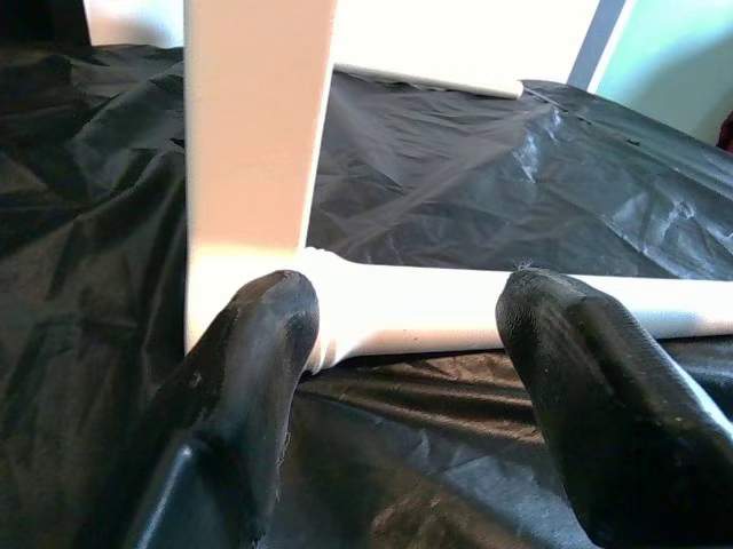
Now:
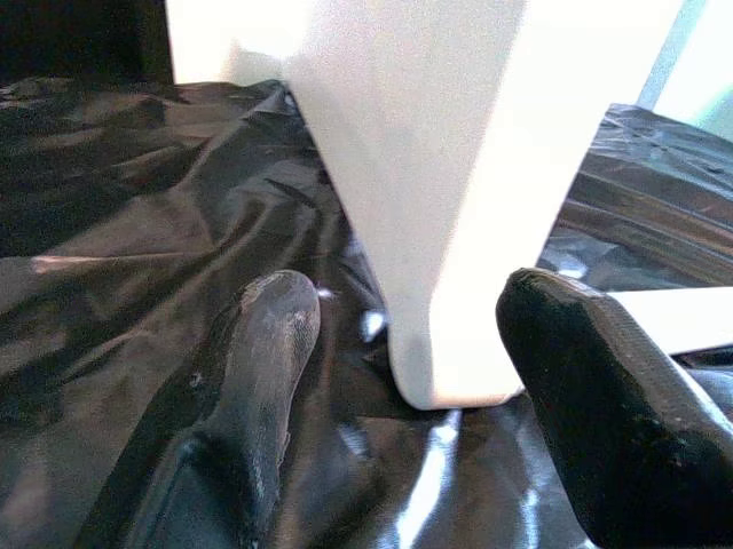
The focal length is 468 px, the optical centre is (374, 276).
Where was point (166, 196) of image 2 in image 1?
[51, 151]
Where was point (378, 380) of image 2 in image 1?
hidden
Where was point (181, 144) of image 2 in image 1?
[82, 103]
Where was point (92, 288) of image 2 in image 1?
out of view
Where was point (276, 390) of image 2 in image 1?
on the gripper
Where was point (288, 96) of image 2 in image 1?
hidden
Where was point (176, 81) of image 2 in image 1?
[93, 42]
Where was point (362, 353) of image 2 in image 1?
hidden
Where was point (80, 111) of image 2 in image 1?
out of view
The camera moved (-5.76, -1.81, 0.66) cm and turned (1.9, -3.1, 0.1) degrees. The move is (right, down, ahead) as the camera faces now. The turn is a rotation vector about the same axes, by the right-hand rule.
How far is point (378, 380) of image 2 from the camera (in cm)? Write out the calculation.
Match in image 1: hidden, so can't triangulate
Estimated depth ≈ 21.4 cm
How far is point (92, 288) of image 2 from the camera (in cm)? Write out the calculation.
Match in image 1: out of view, so can't triangulate
Estimated depth ≈ 22.8 cm
